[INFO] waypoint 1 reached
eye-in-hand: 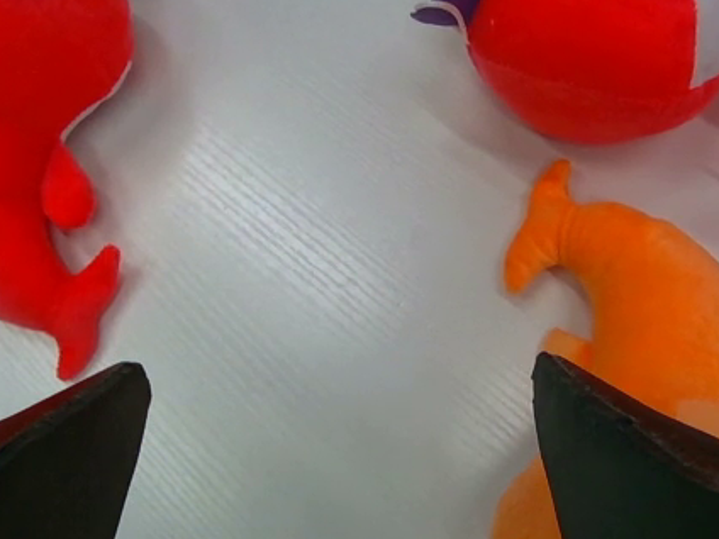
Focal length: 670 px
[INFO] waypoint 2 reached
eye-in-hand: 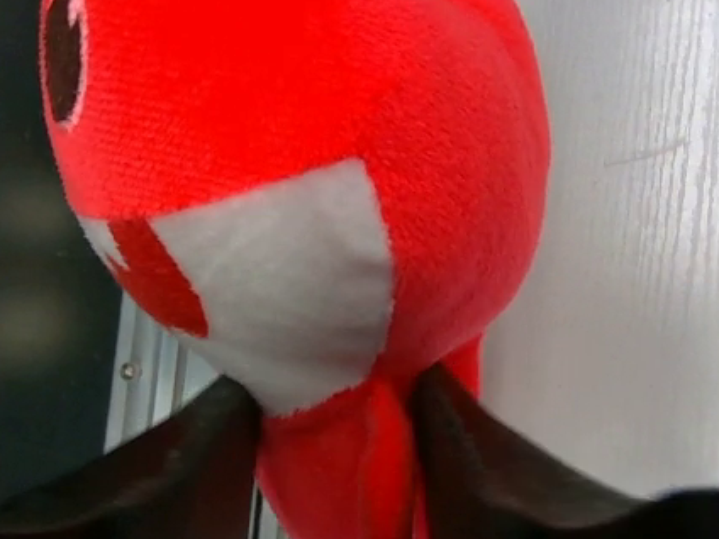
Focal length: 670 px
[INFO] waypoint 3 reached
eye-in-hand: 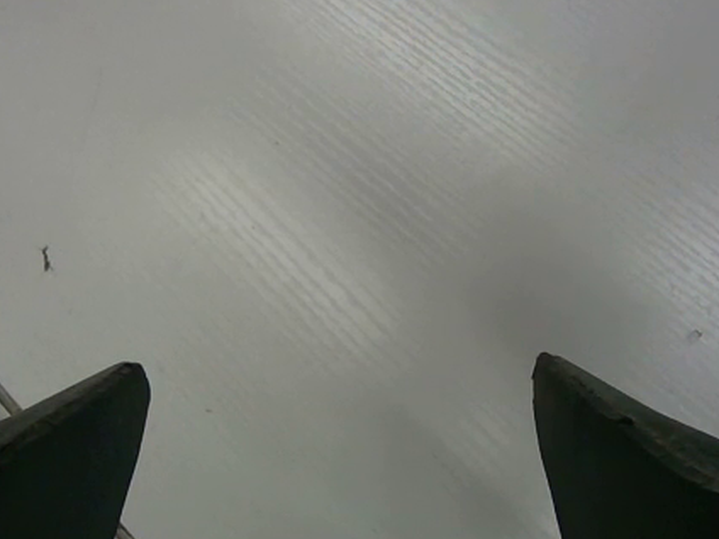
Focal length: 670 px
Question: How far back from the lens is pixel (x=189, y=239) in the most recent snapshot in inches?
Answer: 11.8

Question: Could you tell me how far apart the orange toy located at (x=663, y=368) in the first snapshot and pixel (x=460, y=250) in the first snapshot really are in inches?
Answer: 4.5

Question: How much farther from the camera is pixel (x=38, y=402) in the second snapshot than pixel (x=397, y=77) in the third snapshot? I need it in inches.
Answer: 5.4

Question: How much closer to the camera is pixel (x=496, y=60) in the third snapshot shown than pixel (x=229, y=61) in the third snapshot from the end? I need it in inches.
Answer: 4.2

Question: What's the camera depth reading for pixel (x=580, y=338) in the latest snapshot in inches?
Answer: 9.6

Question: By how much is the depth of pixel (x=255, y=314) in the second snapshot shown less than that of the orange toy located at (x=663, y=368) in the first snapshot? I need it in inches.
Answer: 5.3

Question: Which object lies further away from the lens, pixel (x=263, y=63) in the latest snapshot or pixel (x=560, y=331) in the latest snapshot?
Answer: pixel (x=263, y=63) in the latest snapshot

